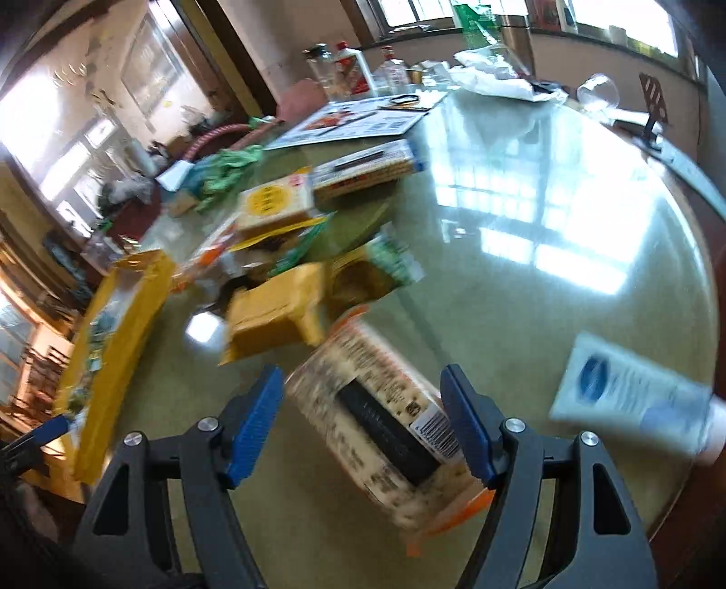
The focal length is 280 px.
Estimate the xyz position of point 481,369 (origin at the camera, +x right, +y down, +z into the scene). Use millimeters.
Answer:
(74, 42, 154)

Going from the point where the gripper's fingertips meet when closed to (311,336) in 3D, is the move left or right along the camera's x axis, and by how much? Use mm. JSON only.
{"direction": "left", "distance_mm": 29}

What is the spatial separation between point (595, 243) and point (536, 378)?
4.98 inches

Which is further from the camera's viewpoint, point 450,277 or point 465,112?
point 465,112

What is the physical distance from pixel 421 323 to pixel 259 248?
147 millimetres

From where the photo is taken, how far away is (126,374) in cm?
22.2

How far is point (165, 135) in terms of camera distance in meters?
1.070

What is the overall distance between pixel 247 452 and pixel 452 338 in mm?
139

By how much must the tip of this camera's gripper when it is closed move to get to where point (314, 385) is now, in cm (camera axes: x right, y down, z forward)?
(-2.5, 0.8, 0.9)

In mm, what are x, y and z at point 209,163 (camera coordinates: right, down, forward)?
(-317, -286, 476)

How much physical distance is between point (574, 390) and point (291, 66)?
207.5cm

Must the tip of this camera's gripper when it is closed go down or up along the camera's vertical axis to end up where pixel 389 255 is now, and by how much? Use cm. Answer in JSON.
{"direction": "up", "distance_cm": 6.3}

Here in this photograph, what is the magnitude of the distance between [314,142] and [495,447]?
470 millimetres

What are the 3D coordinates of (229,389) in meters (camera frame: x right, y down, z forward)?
(-0.112, 0.078, 0.213)

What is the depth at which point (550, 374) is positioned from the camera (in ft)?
0.438

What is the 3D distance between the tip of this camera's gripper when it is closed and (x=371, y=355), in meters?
0.011

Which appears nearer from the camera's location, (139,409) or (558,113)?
(139,409)

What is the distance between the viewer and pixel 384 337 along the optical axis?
19.2 centimetres

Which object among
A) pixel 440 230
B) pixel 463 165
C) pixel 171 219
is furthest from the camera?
pixel 171 219

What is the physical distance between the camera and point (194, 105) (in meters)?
1.148

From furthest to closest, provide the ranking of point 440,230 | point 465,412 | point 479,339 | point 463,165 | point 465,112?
point 465,112 → point 463,165 → point 440,230 → point 479,339 → point 465,412

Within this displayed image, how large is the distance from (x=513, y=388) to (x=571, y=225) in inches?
5.78

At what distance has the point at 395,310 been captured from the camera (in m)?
0.201

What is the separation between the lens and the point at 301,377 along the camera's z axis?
5.68 inches

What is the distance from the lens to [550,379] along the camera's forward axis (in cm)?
13.2

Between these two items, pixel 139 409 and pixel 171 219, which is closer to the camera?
pixel 139 409

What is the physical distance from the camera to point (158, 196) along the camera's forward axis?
1.090 m
